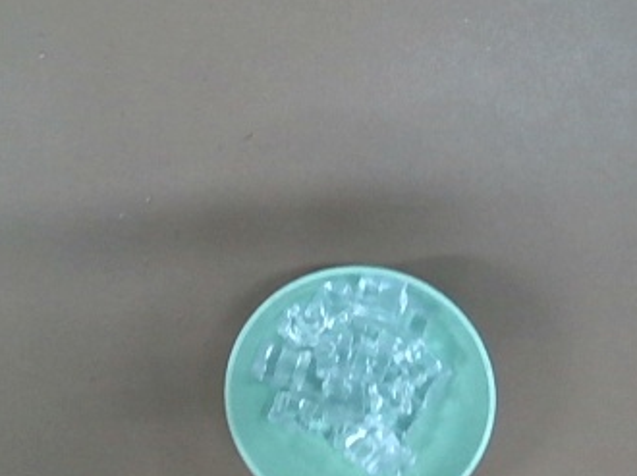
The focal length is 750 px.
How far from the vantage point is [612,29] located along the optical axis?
37.8cm

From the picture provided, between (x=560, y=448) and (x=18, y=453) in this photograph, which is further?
(x=18, y=453)

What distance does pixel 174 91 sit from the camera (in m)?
0.415

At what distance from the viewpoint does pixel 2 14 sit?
16.67 inches

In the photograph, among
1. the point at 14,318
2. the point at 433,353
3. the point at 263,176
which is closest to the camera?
the point at 433,353

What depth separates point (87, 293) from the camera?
17.22 inches

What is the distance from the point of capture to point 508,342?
406 millimetres

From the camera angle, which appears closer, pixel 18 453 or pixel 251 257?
pixel 251 257

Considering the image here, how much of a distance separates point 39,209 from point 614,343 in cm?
33.0

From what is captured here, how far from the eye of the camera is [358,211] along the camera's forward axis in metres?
0.409

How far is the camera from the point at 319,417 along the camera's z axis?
1.296ft

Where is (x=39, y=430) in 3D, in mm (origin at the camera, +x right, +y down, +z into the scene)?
(-165, 115, 453)

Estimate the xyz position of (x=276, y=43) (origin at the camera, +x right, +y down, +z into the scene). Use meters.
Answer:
(-0.021, -0.102, 0.404)

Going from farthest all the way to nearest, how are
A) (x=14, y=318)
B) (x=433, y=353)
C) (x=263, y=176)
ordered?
(x=14, y=318)
(x=263, y=176)
(x=433, y=353)

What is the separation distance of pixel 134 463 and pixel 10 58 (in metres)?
0.239

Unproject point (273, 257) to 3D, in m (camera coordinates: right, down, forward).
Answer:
(-0.024, 0.011, 0.419)

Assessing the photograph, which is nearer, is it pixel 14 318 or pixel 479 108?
pixel 479 108

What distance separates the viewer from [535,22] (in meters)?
0.383

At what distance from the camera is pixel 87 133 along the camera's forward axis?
0.425 meters

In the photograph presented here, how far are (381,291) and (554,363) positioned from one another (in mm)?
110

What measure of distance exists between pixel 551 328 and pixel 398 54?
0.556 feet

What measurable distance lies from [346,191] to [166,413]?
6.60 inches

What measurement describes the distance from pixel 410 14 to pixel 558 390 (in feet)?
0.721
